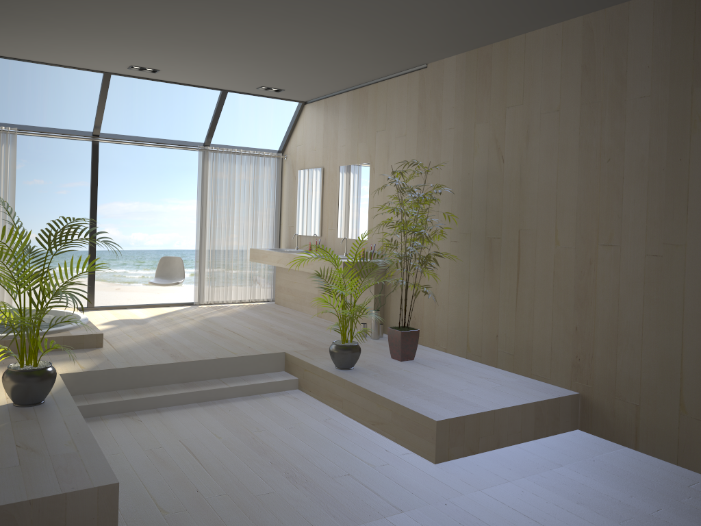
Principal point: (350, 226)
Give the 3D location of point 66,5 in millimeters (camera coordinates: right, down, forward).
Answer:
(-2157, -1679, 4596)

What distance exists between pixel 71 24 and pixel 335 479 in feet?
13.7

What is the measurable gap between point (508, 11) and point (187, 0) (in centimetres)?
234

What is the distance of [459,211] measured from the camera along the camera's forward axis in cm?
552

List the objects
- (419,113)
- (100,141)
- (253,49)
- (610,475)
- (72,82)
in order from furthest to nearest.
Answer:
(72,82) → (100,141) → (419,113) → (253,49) → (610,475)

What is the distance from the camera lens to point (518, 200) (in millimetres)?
4927

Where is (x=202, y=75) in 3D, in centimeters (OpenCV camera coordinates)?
(-165, -168, 676)

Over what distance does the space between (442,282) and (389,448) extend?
2085 millimetres

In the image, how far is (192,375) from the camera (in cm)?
497

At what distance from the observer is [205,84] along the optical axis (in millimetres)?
7216

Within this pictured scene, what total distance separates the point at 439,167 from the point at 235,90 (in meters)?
3.07

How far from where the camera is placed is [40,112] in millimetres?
16144

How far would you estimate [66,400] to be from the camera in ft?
12.6

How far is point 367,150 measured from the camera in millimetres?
6811

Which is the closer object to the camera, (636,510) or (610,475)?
(636,510)

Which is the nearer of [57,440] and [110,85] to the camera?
[57,440]

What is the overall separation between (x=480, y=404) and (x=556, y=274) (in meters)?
1.21

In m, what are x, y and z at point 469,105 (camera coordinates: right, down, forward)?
(1.07, -1.09, 5.44)

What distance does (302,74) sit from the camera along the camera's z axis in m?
6.57

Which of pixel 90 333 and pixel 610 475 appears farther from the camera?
pixel 90 333

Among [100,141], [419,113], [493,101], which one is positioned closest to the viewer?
[493,101]

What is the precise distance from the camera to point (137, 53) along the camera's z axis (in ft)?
19.4

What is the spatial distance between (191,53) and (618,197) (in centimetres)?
404
